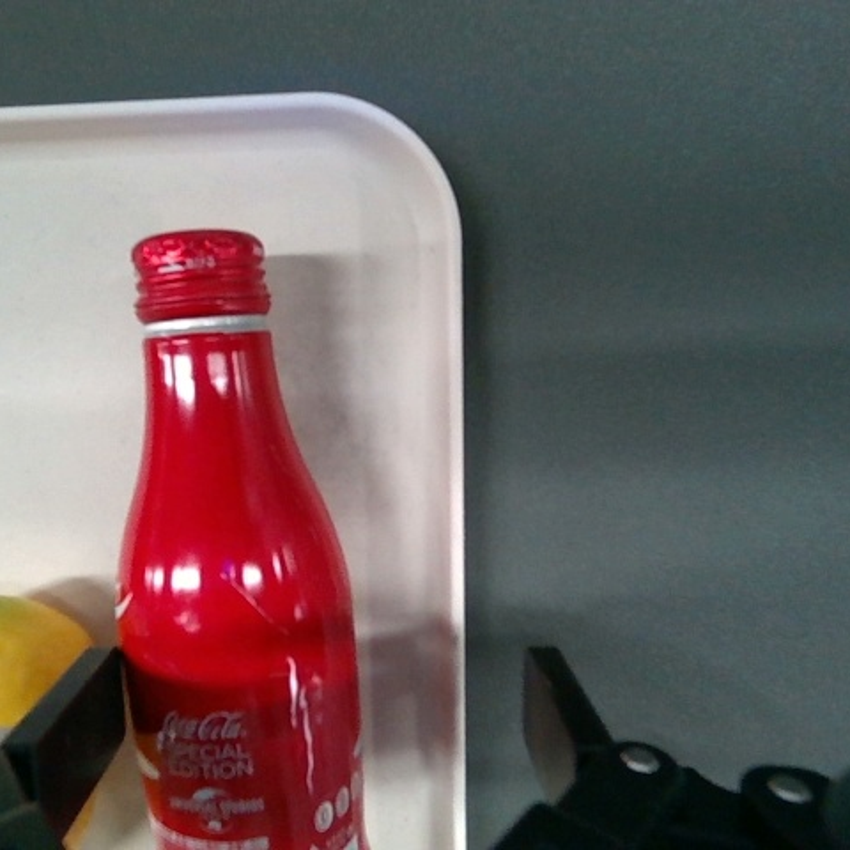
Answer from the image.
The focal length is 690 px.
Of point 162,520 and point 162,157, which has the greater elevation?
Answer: point 162,520
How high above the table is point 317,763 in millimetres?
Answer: 52 mm
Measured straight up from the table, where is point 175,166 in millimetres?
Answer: 0 mm
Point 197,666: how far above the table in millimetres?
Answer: 57 mm
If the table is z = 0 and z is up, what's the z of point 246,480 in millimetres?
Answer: 49 mm
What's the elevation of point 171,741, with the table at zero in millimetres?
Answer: 56 mm
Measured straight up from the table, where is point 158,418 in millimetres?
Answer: 45 mm
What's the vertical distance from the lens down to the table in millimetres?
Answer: 179 mm
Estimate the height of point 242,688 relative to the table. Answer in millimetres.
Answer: 57 mm
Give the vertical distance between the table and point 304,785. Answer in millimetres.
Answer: 54 mm
